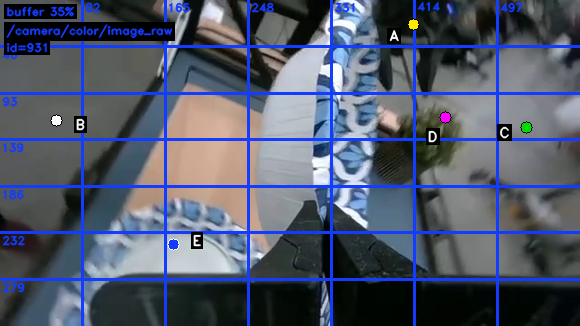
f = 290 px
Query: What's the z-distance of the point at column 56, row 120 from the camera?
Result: 1.312 meters
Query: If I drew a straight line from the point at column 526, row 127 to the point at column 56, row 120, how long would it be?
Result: 5.091 meters
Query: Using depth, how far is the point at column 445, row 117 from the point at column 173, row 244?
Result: 0.648 meters
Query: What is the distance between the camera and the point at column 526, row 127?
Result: 4.032 meters
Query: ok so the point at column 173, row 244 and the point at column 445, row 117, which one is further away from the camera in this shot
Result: the point at column 445, row 117
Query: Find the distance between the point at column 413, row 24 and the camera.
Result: 0.384 meters
